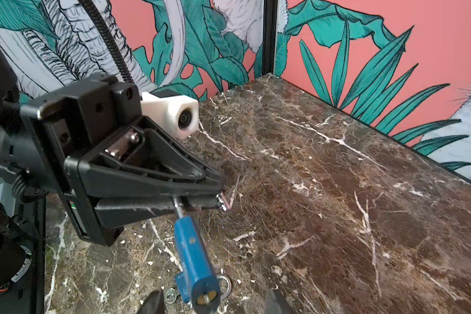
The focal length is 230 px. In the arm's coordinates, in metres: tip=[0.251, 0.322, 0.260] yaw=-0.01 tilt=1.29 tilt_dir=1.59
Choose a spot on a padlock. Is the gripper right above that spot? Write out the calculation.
Padlock: pixel (195, 259)
Going straight down, the gripper lands at: (211, 307)
Offset right in the picture: about -0.006 m
Offset up in the picture: about 0.016 m
Picture right, in the arm's axes = (cos(yaw), sin(yaw)) = (cos(-0.01), sin(-0.01)) = (1.000, -0.010)
Picture up, in the arm's axes = (-sin(yaw), cos(yaw)) = (0.010, 1.000)
Move = offset right * picture right + offset up * picture up = -0.006 * (1.000, -0.010) + 0.016 * (0.010, 1.000) = (-0.006, 0.016) m
New position = tip + move = (0.251, 0.322) + (-0.006, 0.016) = (0.245, 0.338) m
Distance to move = sqrt((-0.006)^2 + 0.016^2) = 0.017 m
Lined up (within 0.02 m)? 0.017 < 0.02, so yes
